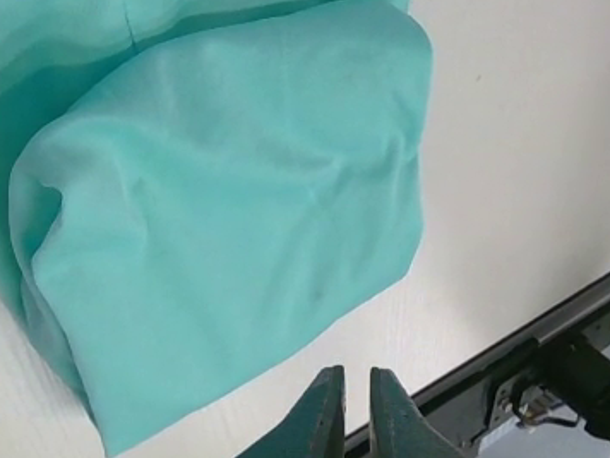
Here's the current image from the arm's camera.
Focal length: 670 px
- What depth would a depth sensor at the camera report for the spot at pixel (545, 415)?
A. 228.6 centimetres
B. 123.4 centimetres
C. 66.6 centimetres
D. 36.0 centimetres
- C.
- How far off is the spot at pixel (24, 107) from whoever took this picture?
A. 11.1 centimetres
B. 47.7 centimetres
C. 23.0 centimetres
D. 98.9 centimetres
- C.
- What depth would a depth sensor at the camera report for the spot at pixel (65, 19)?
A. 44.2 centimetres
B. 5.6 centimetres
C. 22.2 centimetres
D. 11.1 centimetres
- C.
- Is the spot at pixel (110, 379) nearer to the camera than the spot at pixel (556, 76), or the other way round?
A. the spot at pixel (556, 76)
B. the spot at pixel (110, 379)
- B.
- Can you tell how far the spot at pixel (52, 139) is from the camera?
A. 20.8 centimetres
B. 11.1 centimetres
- A.
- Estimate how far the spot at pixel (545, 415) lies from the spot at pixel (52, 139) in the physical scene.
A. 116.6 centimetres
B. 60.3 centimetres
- B.
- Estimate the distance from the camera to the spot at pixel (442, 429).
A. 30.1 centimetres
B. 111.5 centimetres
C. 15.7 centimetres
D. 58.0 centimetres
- D.
